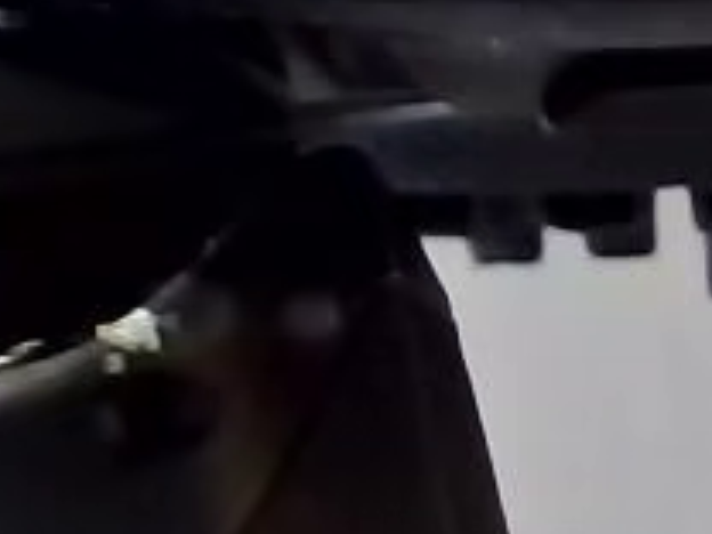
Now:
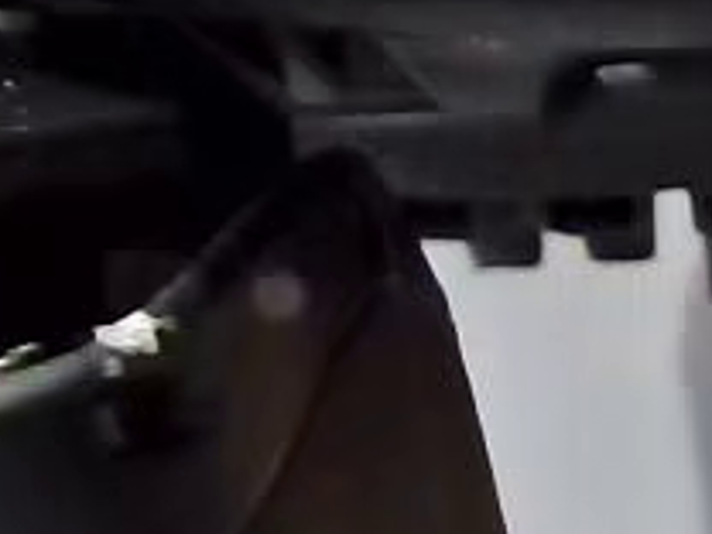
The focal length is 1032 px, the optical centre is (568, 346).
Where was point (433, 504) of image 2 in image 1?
on the gripper
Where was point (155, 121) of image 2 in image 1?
on the gripper
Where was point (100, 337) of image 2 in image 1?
on the gripper
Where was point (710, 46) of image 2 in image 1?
on the gripper
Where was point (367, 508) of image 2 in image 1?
on the gripper
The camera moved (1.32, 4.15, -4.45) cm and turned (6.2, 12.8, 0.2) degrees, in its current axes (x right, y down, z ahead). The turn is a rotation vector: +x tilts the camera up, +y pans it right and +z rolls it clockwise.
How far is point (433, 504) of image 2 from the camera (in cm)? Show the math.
Same point in image 1: it moves with the camera, so can't triangulate
Depth ≈ 7.5 cm
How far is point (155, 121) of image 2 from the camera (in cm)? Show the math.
Same point in image 1: it moves with the camera, so can't triangulate
Depth ≈ 6.7 cm
